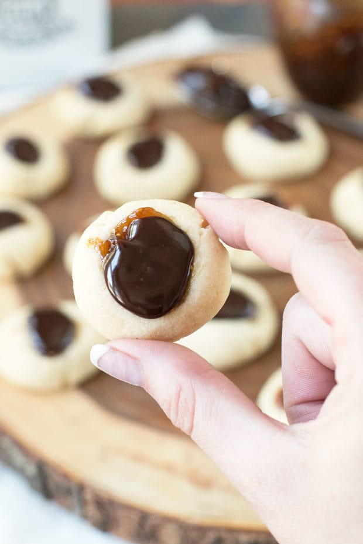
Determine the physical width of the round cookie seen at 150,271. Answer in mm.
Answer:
Around 39 mm
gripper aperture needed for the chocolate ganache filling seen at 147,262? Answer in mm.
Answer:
Around 22 mm
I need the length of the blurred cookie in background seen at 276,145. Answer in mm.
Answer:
Around 50 mm
